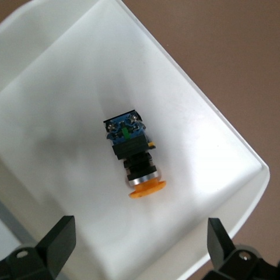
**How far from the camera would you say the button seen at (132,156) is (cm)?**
The camera is 21.6 cm from the button seen at (132,156).

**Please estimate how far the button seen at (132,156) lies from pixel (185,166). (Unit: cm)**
It's about 5.9 cm.

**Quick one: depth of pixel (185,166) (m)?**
Its depth is about 0.235 m.

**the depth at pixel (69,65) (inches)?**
Around 9.7 in.

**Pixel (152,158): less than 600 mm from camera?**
Yes

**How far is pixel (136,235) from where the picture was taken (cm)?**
Depth: 24.1 cm.

